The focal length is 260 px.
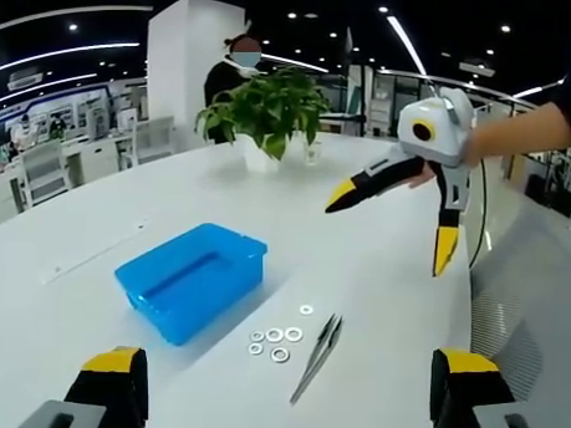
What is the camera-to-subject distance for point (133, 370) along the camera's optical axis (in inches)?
2.85

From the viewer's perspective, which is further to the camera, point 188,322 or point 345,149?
point 345,149

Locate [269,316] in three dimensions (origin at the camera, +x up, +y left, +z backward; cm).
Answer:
(-11.9, 1.9, -28.9)

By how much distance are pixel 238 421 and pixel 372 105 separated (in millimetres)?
6250

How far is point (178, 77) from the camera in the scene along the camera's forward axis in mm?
2829

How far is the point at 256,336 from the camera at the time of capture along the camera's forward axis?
260 millimetres

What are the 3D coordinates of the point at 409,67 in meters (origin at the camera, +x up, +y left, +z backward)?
(3.255, -2.681, -4.639)

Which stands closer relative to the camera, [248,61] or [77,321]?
[77,321]

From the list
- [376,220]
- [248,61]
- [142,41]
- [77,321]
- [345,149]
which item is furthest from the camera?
[142,41]

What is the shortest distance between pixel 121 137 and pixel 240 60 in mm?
1566

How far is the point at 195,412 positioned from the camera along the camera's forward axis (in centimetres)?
17.1

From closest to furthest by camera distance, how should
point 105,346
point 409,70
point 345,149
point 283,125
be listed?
point 105,346 < point 283,125 < point 345,149 < point 409,70

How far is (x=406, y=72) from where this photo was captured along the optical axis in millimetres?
4737

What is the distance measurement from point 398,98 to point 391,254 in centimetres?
585.8

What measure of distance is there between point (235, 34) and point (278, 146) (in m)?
3.52

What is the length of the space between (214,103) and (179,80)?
269.2cm

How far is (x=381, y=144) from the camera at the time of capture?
1.58 meters

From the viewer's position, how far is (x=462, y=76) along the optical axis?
167.95 inches

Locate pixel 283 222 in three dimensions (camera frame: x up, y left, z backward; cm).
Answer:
(-1.6, 0.5, -51.8)

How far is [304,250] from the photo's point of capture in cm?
42.2

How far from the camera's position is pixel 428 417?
0.515 ft

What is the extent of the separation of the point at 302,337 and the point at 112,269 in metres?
0.32
